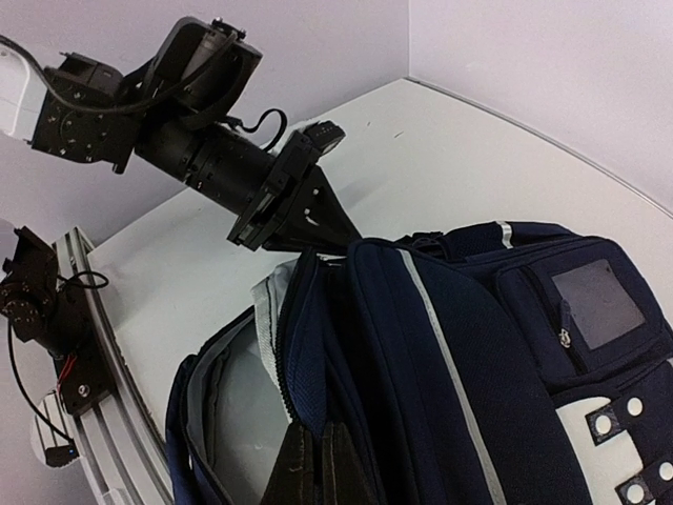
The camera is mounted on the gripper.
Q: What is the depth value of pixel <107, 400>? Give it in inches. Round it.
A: The camera is 12 inches from pixel <107, 400>.
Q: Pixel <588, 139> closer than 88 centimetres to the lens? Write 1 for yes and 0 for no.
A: 1
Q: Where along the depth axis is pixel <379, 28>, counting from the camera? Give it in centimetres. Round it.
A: Around 63 centimetres.
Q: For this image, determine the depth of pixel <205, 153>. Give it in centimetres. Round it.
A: Roughly 25 centimetres.
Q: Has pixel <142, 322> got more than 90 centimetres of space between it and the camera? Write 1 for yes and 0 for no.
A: 0
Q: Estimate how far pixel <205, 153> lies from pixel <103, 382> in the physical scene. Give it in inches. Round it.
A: It comes to 11 inches.
